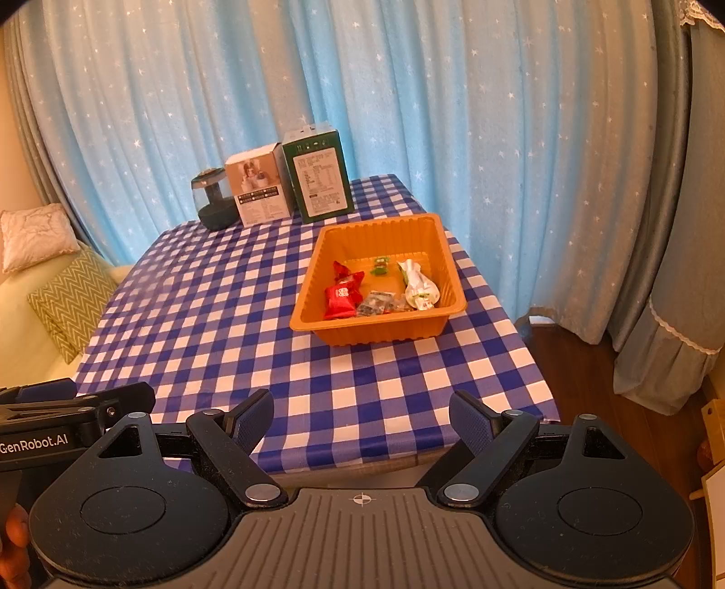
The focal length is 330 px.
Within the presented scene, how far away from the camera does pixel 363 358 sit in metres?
0.439

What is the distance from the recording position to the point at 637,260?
36.79 inches

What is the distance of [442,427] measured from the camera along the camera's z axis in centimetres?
33.9

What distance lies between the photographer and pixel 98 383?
0.477 meters

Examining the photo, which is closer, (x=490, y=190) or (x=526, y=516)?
(x=526, y=516)

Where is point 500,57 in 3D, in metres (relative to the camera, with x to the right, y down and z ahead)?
(0.389, -0.716, 0.688)

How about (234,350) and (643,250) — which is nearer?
(234,350)

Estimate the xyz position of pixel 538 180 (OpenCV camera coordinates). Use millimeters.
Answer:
(574, -433, 932)

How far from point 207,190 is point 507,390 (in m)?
0.874

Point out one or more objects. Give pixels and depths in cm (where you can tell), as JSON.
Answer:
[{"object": "blue-checked table", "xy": [194, 326], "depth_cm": 55.8}, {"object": "white-green pouch", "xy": [419, 286], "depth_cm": 48.7}, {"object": "green box", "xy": [319, 174], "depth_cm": 71.2}, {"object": "clear wrapped snack", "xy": [377, 303]}, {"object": "small green sweet", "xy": [379, 266], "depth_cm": 56.8}, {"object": "dark glass jar", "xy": [214, 200]}]

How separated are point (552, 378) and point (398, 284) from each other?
1.009m

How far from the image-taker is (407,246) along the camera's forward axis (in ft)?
1.975

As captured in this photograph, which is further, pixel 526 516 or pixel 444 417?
pixel 444 417

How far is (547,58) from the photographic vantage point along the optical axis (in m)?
0.664

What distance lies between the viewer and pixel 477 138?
88.1 centimetres

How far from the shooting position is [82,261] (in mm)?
1160

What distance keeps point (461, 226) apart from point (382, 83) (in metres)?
0.547

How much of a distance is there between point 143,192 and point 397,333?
4.215ft
